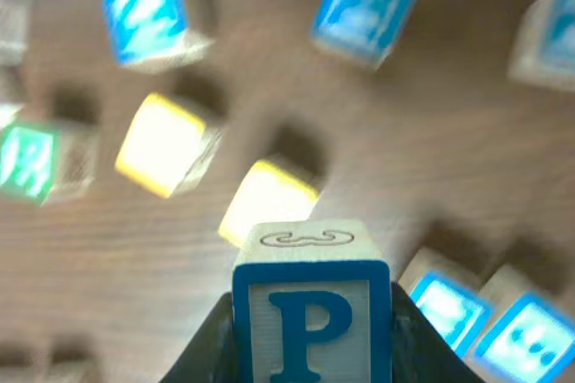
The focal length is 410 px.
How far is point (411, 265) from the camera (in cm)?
18.8
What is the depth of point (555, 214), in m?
0.179
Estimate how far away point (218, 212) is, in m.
0.209
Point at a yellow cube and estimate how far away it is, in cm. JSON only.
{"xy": [274, 198], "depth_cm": 17.1}
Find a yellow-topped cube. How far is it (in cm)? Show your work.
Position in the image: (170, 142)
Edges: (130, 127), (207, 166)
Size in pixels = √((207 - 130)² + (166 - 127)²) = 86 px
Actual size ≈ 3.8 cm
Depth = focal length × actual size / size in pixels = 410 × 3.8 / 86 = 18.1 cm
